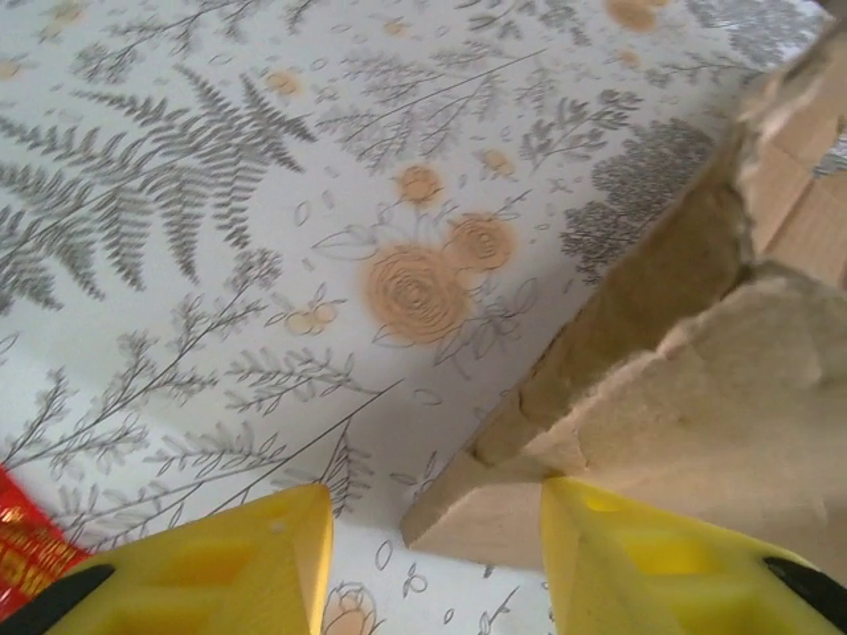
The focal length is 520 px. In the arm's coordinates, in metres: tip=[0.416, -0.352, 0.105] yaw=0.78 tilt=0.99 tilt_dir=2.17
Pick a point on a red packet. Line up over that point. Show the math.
Red packet: pixel (36, 554)
Spot straight below the gripper: (370, 551)
Gap right in the image ≈ -0.088 m
Gap up in the image ≈ -0.004 m
Image right, in the arm's axes = (cos(yaw), sin(yaw)) = (cos(0.78), sin(0.78)) = (0.711, 0.703)
Image up, in the arm's axes = (-sin(yaw), cos(yaw)) = (-0.703, 0.711)
Move = gap right × image right + gap up × image up = -0.088 × (0.711, 0.703) + (-0.004) × (-0.703, 0.711) = (-0.060, -0.065) m
Target = tip + move = (0.416, -0.352) + (-0.060, -0.065) = (0.356, -0.417) m
Length of the move = √((-0.060)² + (-0.065)²) = 0.088 m
Lined up already (within 0.02 m)? 0.088 ≥ 0.02, so no
